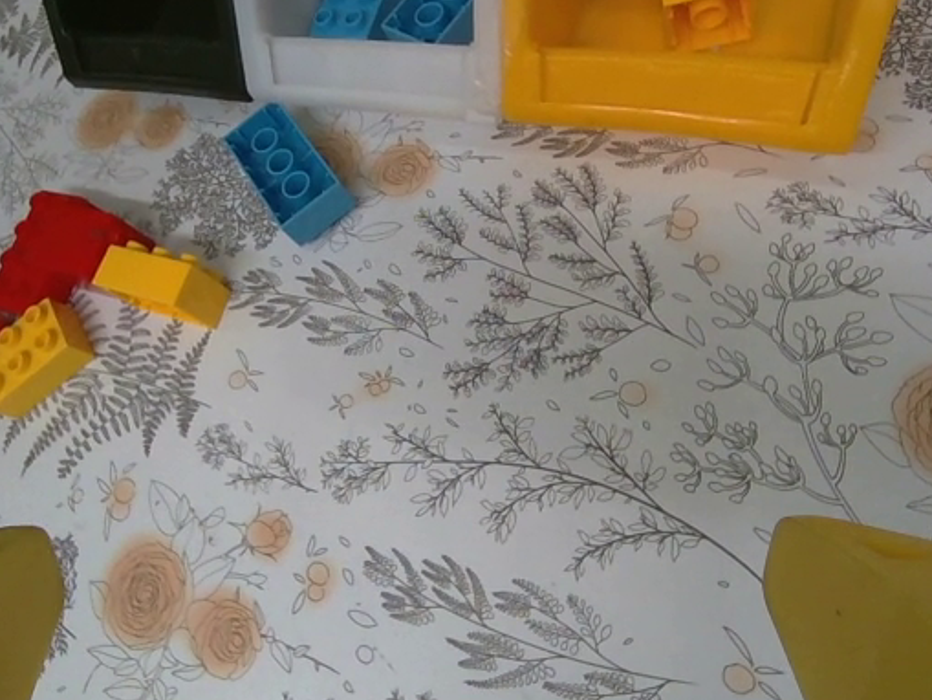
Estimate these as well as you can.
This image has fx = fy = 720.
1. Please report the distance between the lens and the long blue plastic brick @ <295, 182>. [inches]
12.3
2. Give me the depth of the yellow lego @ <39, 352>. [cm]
32.3
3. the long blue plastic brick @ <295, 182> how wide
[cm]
3.1
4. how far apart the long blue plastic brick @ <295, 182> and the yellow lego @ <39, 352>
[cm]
14.1
